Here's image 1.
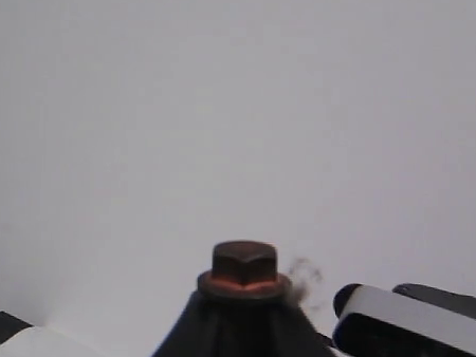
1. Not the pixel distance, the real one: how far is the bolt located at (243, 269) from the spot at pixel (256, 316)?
0.009 metres
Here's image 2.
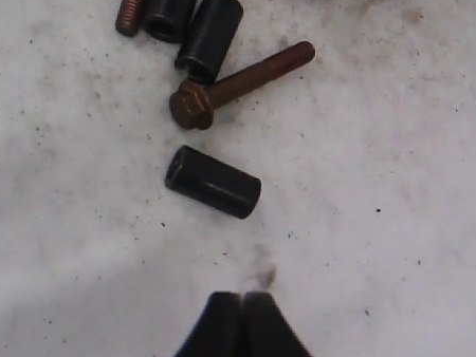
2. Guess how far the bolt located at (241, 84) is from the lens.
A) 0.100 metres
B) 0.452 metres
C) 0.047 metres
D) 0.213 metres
D) 0.213 metres
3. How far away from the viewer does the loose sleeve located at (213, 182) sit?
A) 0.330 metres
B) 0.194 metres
B) 0.194 metres
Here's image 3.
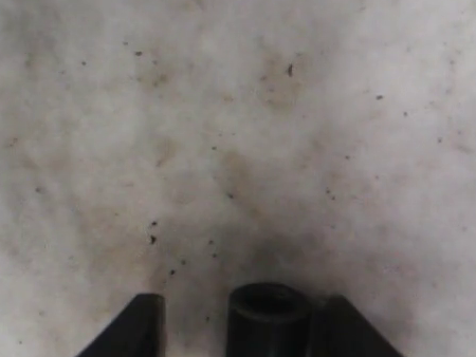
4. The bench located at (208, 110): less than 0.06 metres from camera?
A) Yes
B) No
B) No
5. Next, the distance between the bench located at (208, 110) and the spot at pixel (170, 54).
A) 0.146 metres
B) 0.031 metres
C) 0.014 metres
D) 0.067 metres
C) 0.014 metres
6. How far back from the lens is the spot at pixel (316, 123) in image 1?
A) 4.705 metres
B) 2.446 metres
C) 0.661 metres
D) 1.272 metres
C) 0.661 metres
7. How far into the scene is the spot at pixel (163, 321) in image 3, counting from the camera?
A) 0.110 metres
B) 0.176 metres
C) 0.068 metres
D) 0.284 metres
A) 0.110 metres
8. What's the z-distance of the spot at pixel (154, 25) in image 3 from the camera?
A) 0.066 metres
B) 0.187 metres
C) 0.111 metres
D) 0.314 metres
C) 0.111 metres
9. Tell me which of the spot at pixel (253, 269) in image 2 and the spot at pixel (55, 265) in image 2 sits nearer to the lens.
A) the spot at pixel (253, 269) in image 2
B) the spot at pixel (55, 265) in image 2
B) the spot at pixel (55, 265) in image 2
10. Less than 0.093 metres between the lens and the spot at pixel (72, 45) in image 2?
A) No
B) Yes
A) No
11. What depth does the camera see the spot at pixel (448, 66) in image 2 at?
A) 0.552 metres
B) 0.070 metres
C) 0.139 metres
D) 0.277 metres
D) 0.277 metres
